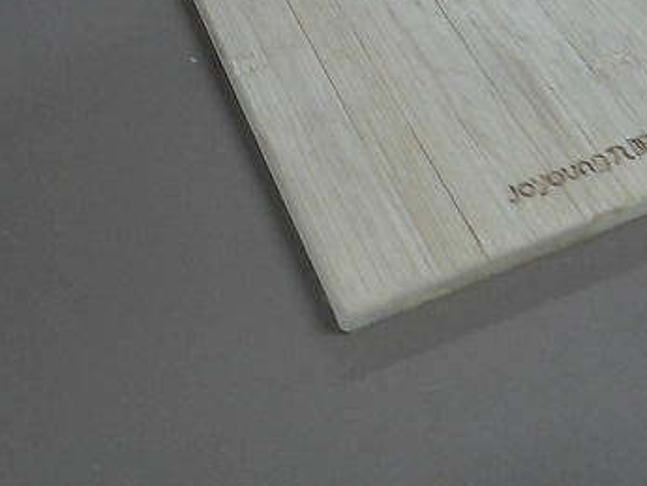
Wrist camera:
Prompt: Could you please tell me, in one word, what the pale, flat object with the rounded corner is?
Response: Board

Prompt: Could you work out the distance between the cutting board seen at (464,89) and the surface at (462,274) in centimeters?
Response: 9.6 cm.

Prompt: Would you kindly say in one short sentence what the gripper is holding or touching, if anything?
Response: No gripper is visible in the photo, and nothing can be seen being held.

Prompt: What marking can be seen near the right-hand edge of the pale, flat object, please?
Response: Dark brown lettering

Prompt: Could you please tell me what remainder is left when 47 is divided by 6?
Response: A remainder of 5

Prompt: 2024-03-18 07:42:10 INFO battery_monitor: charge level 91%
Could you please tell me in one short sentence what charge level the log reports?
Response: The log reports a charge level of 91%.

